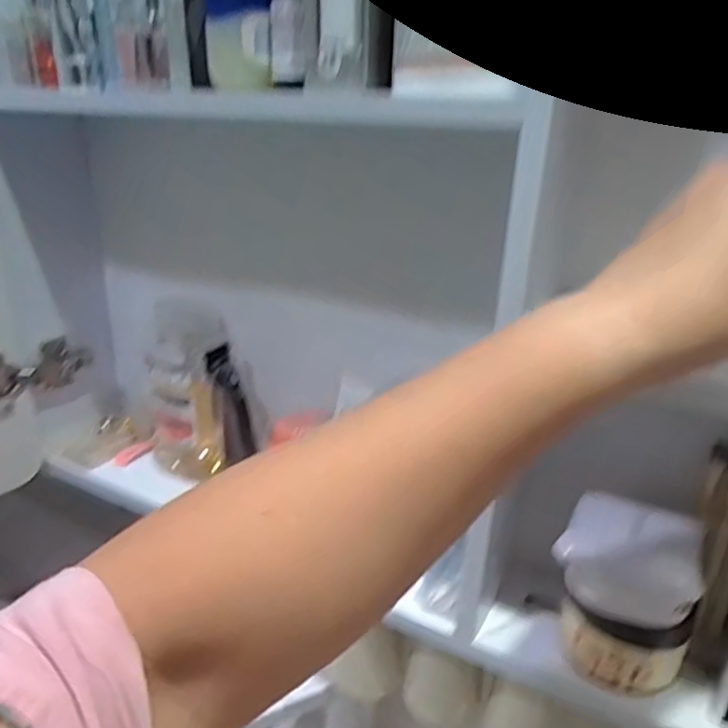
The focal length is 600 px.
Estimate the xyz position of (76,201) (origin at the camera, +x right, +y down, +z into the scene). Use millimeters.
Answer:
(-283, -159, 602)

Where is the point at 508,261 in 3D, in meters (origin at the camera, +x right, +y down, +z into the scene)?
(0.075, -0.053, 0.320)

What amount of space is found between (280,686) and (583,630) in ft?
0.801

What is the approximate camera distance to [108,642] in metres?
0.181

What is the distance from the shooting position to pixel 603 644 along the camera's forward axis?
37.4 cm

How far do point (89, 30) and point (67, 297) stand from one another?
0.794 ft

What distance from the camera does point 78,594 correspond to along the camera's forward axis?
18.9 centimetres

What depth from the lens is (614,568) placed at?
35.8cm

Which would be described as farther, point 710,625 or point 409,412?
point 710,625

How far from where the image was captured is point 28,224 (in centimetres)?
56.0

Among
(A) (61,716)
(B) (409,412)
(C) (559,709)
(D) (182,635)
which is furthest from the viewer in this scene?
(C) (559,709)

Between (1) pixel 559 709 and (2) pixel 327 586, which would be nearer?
(2) pixel 327 586

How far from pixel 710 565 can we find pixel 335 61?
0.392m

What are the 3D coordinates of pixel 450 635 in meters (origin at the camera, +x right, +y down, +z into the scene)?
(0.061, 0.192, 0.417)

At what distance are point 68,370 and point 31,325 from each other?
5.9 centimetres

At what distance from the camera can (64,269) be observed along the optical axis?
0.595 metres

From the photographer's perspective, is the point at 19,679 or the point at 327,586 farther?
the point at 327,586

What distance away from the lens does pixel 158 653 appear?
190 millimetres

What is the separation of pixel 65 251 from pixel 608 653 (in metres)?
0.577

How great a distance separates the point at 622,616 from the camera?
363 mm

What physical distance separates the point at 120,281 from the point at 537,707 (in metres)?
0.551

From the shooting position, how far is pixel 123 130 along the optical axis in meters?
0.565

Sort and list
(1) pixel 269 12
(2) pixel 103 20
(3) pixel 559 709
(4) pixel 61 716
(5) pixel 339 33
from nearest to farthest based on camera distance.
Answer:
(4) pixel 61 716
(5) pixel 339 33
(1) pixel 269 12
(3) pixel 559 709
(2) pixel 103 20
